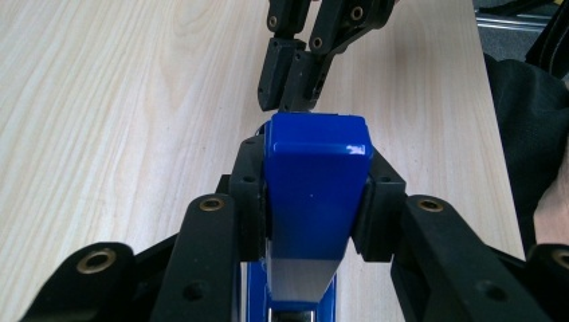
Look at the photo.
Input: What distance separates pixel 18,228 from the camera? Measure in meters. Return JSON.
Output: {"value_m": 0.186}
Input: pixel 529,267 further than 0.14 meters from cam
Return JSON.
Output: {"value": false}
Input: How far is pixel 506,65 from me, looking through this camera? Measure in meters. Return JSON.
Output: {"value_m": 0.268}
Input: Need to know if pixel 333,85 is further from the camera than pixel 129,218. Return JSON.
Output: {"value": true}
